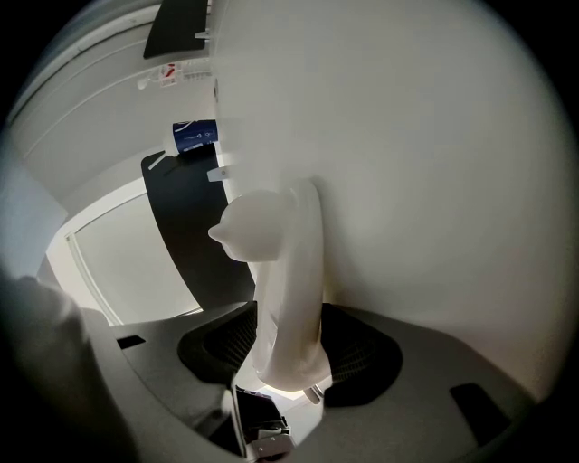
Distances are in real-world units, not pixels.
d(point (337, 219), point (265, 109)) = 11.3 centimeters
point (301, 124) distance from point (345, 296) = 12.4 centimeters
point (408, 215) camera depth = 4.1 centimeters
